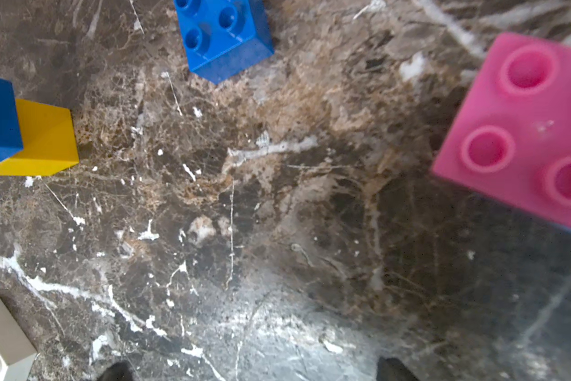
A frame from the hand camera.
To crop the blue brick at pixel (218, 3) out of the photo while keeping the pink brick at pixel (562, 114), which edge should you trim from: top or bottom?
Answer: top
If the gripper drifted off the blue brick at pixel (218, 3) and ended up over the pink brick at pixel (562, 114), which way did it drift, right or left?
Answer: right
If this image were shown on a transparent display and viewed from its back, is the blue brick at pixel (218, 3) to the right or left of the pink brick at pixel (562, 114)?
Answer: right
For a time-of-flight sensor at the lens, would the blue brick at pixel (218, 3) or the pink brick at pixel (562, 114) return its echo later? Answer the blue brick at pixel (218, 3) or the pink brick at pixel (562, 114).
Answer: the blue brick
